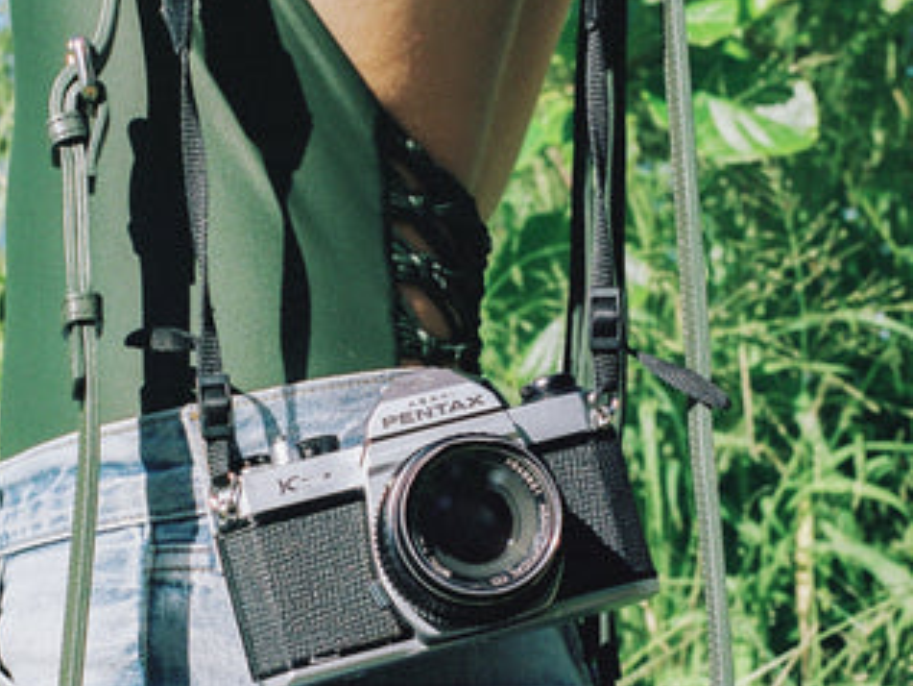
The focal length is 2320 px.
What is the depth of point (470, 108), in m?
0.801
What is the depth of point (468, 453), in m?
0.770
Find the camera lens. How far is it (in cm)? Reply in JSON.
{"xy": [470, 528], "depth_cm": 77.5}
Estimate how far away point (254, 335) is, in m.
0.779
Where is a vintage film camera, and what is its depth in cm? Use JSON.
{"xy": [430, 531], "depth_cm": 76.9}
